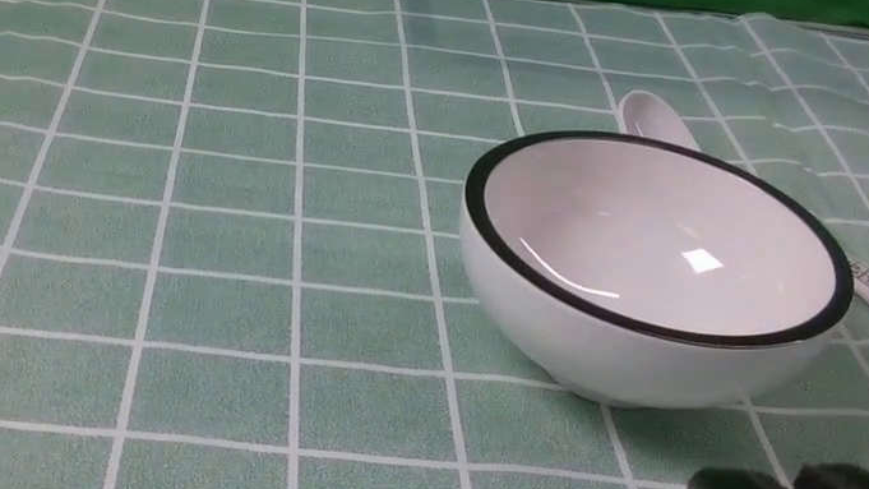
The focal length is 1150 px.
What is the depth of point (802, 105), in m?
0.552
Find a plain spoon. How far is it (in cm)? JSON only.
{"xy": [659, 115], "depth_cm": 47.7}
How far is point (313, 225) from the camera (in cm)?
41.2
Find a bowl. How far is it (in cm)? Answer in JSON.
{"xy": [659, 275], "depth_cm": 37.4}
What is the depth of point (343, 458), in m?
0.317
